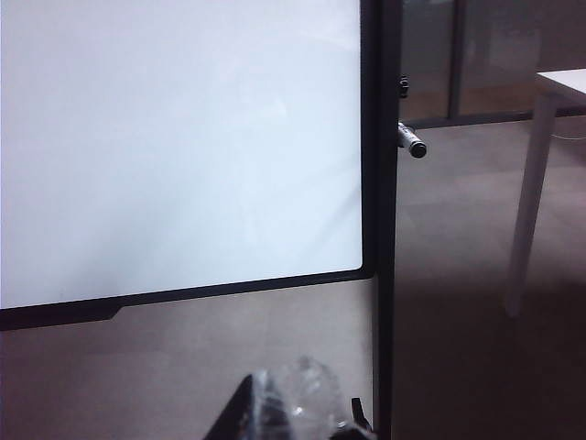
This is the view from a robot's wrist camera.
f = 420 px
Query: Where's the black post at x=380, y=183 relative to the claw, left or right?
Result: Easy: right.
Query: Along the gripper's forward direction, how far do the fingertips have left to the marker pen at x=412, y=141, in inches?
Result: Looks like 14.0 in.
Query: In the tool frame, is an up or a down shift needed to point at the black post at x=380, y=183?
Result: To aim directly at the black post at x=380, y=183, the end effector must shift, in its own frame, down.
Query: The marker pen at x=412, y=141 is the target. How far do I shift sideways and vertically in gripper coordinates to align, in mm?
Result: Move 121 mm to the right and 78 mm down.
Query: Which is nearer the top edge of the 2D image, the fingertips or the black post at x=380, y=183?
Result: The black post at x=380, y=183 is closer to the top edge than the fingertips.
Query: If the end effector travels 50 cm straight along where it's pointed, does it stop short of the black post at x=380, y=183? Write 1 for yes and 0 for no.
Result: 0
